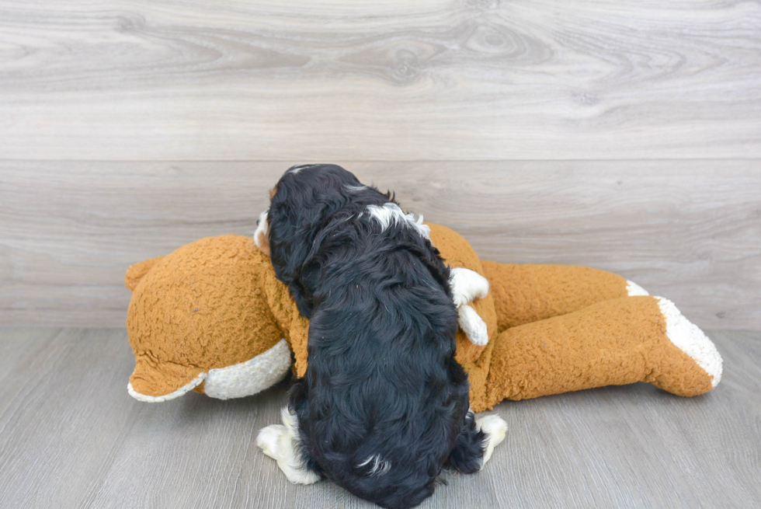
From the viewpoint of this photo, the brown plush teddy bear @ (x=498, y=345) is 69.1 cm away.
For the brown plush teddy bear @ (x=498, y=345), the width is 18.6 cm.
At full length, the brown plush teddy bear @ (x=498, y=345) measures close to 58.0 cm.
